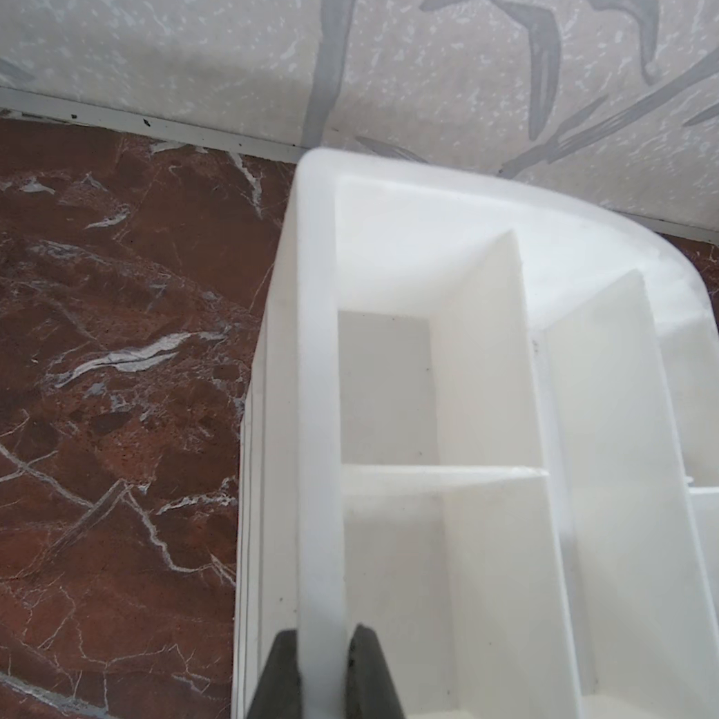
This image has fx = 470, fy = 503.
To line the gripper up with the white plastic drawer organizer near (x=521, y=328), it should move 56 millimetres to the right and 43 millimetres up.
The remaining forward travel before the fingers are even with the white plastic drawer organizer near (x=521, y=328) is 65 millimetres.
